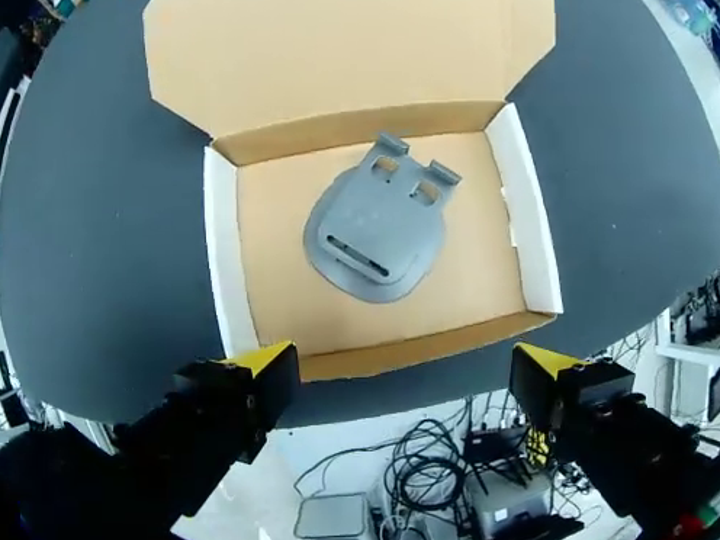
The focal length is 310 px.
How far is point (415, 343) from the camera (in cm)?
18.5
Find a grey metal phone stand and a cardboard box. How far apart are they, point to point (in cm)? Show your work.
Grey metal phone stand: at (375, 230), depth ≈ 17.9 cm
Cardboard box: at (526, 232), depth ≈ 18.5 cm
Gap across the image ≈ 9.4 cm
Depth gap = 18.5 − 17.9 = 0.6 cm
Total distance = √(gap across the image² + depth gap²) = √(9.4² + 0.6²) = 9.4 cm
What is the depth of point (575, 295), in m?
0.21
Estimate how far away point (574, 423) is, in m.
0.06
